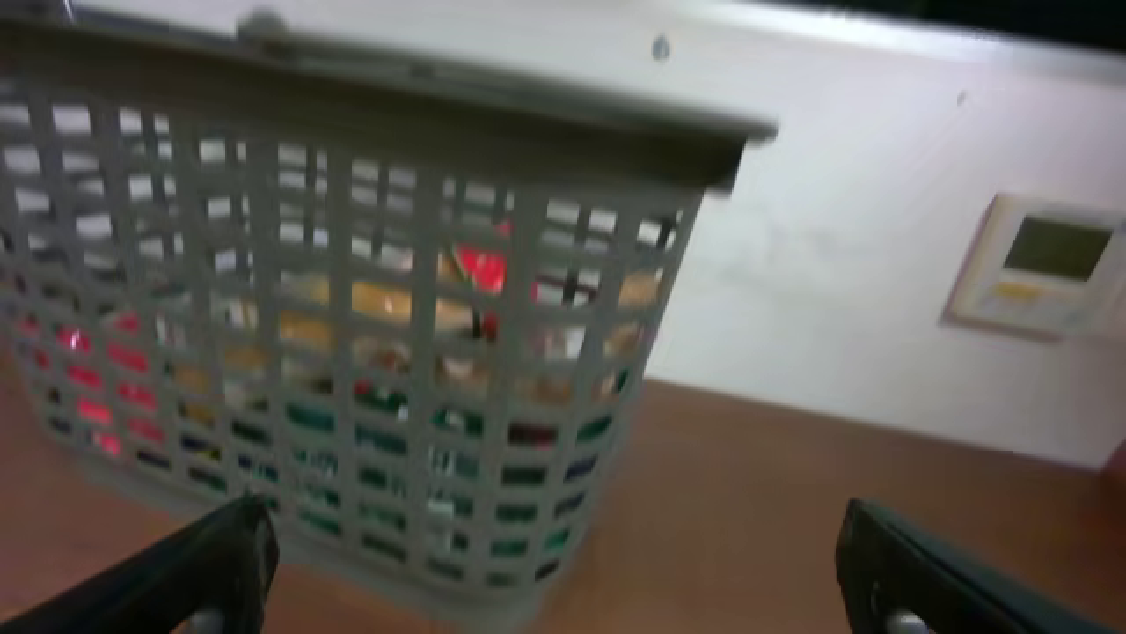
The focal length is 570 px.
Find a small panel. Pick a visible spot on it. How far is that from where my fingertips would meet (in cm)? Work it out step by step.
Where the fingertips would meet: pixel (556, 524), depth: about 9.5 cm
Small panel: pixel (1047, 265), depth: about 53.7 cm
Forward = object depth - fingertip depth = 53.7 - 9.5 = 44.2 cm
Right of the fingertips: about 46.6 cm
Down from the fingertips: about -8.2 cm
Total distance = sqrt(forward^2 + right^2 + down^2) = sqrt(44.2^2 + 46.6^2 + (-8.2)^2) = 64.7 cm
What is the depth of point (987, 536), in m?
0.465
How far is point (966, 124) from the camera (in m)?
0.516
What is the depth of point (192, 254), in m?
0.241
